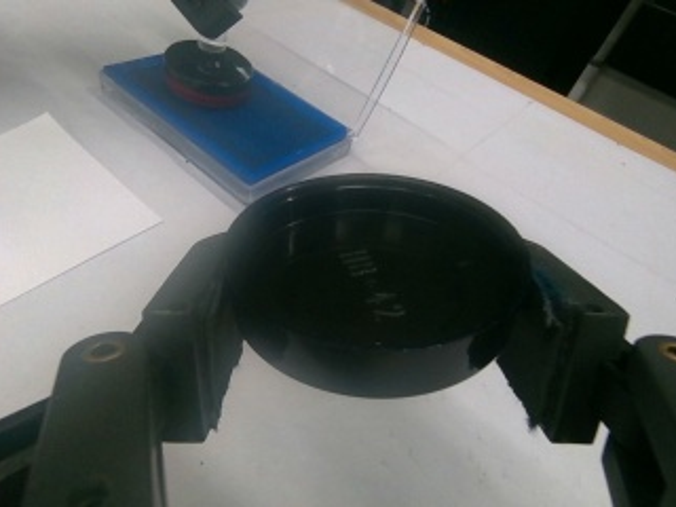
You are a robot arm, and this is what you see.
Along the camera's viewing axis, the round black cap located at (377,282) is 11.1 cm out.
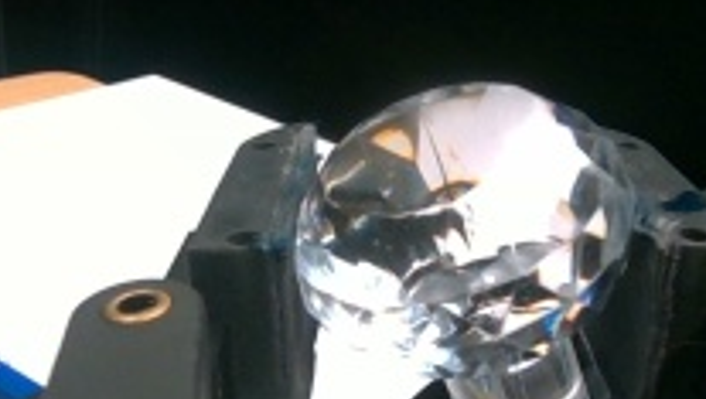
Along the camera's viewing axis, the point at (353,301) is 8.3 cm out.
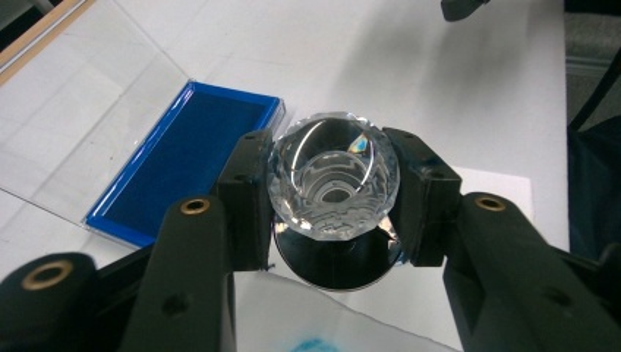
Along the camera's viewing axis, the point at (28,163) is 26.1 cm out.
